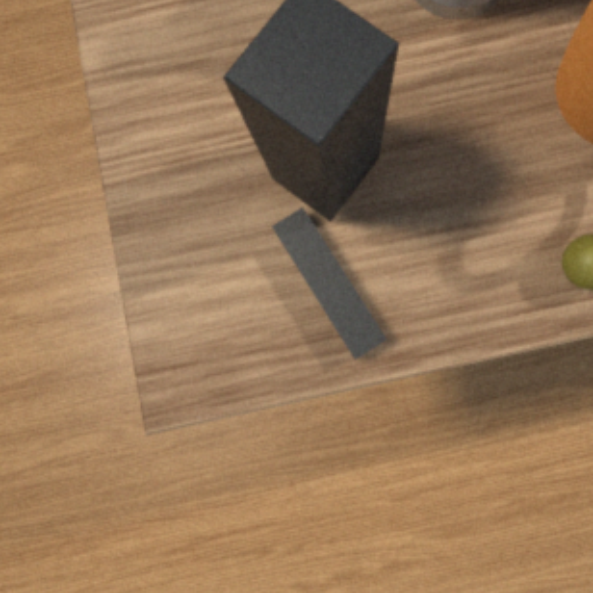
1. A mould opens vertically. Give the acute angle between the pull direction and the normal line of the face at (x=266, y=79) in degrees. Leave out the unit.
0
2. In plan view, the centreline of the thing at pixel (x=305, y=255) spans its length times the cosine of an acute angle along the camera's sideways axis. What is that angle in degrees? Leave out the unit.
58
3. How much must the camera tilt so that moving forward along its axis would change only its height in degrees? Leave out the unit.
6
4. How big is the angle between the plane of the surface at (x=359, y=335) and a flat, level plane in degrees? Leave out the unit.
0
